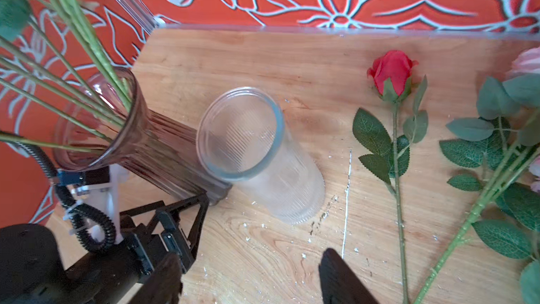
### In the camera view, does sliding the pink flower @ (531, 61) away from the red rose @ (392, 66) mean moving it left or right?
Right.

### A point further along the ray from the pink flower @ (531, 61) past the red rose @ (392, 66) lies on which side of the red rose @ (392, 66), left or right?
Left.

